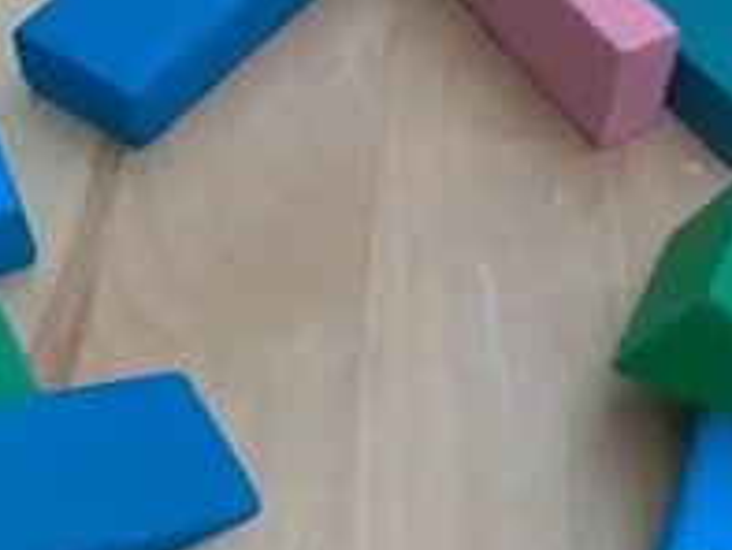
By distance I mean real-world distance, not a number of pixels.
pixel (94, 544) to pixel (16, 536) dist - 1.1 centimeters
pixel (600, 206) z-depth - 22.4 centimeters
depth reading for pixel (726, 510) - 16.9 centimeters
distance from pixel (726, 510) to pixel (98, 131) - 13.5 centimeters
